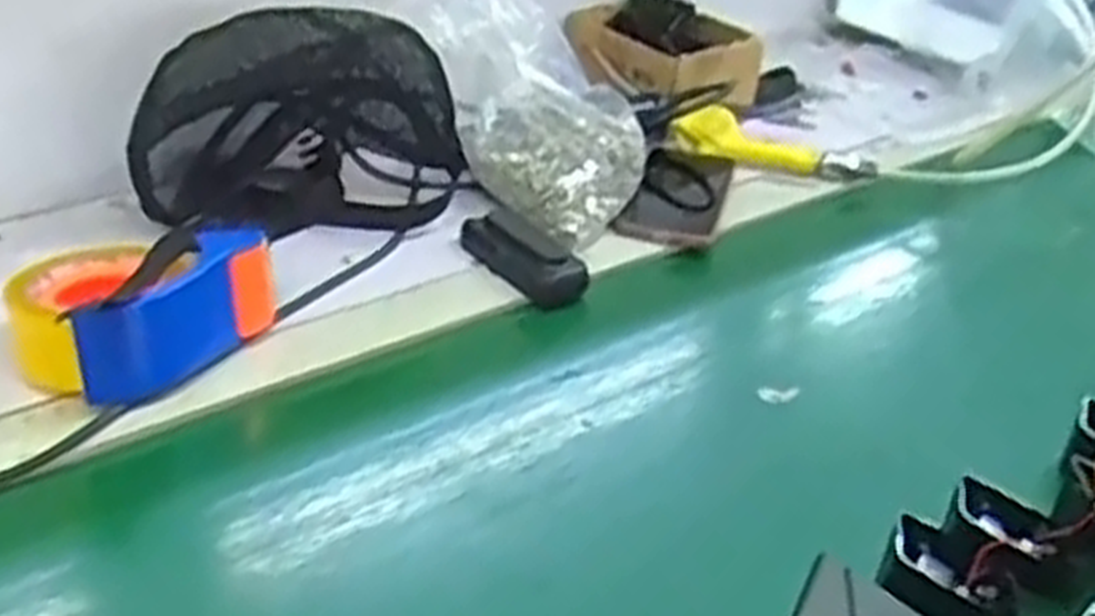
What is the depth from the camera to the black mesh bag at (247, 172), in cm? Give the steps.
Opposite edges: (128, 163), (467, 165)
Real size across the line of sight ~ 25.4 cm
Size in the image = sqrt((467 - 128)**2 + (165 - 163)**2) = 339 px
Focal length ~ 1270 px
Depth = focal length * real size / size in the image = 1270 * 25.4 / 339 = 95.2 cm
